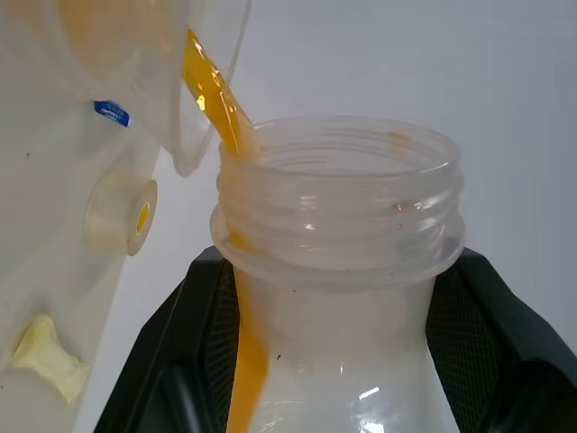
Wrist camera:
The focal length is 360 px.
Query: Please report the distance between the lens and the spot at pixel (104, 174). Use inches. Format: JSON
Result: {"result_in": 13.5}
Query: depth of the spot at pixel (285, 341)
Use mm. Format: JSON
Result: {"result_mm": 83}
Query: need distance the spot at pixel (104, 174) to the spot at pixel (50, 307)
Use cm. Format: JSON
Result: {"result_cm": 13.0}
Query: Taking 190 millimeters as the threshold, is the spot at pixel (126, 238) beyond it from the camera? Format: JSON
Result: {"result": true}
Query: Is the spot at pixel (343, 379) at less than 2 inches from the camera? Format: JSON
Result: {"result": false}
